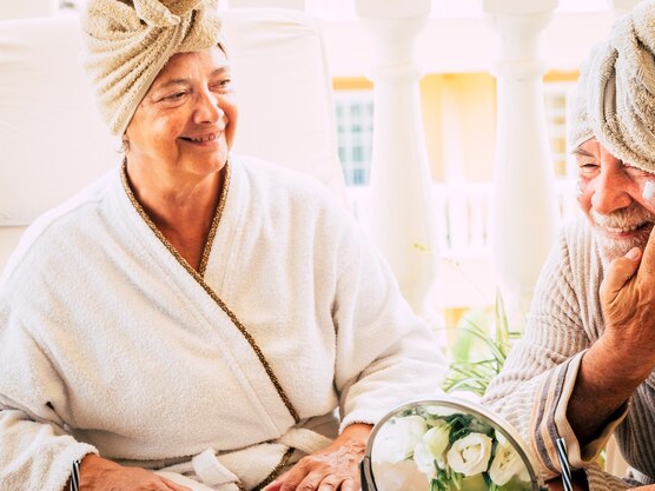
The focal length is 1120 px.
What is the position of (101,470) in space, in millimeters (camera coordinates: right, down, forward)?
(-325, 324, 1614)

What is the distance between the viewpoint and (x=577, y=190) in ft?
4.79

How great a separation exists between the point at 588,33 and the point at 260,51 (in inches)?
114

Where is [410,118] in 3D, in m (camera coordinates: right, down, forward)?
(0.16, -0.25, 2.22)

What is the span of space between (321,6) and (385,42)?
4.32m

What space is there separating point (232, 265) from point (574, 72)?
317 inches

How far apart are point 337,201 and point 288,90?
13.3 inches

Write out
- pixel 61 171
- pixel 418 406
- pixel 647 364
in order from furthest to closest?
pixel 61 171 → pixel 647 364 → pixel 418 406

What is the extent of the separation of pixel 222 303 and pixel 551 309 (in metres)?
0.50

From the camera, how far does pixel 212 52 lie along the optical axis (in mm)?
1697

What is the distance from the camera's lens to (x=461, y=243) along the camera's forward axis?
24.7 ft

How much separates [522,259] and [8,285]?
3.42ft

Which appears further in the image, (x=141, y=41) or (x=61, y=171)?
(x=61, y=171)

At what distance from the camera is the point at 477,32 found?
17.7ft

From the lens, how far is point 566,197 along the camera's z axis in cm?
730

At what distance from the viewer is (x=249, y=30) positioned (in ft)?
6.92

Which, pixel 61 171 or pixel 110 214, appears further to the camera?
pixel 61 171

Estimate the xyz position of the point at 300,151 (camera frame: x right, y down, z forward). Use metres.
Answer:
(-0.05, -0.18, 2.11)

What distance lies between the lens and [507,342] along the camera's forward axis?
2.35m

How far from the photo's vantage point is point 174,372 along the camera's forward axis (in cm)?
169

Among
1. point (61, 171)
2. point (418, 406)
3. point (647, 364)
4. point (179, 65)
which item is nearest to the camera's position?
point (418, 406)

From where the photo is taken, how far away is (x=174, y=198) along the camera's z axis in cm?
174

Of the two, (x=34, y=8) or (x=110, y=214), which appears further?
(x=34, y=8)
